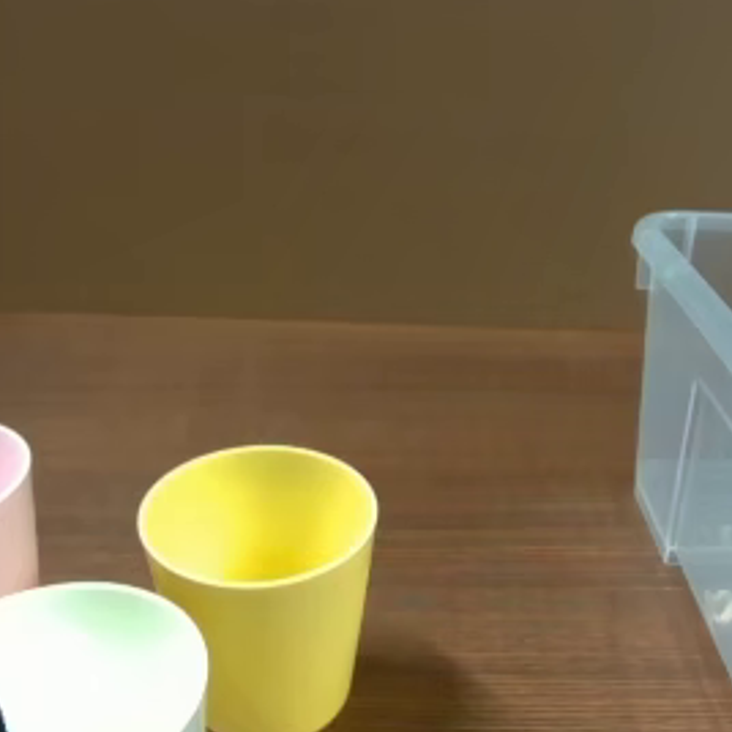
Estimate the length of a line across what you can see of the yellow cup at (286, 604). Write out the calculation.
Physical span ≈ 10.2 cm
Edges: (234, 449), (327, 726)
Span in pixels = √((327 - 234)² + (726 - 449)²) = 292 px
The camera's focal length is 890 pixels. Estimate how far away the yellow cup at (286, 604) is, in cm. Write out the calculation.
Distance = focal length × physical span / span in pixels = 890 × 10.2 / 292 = 31.1 cm
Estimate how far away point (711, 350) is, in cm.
30.7
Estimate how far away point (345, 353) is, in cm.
58.1
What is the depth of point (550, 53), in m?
0.539
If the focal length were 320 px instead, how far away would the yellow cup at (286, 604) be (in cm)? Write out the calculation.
Distance = focal length × physical span / span in pixels = 320 × 10.2 / 292 = 11.2 cm
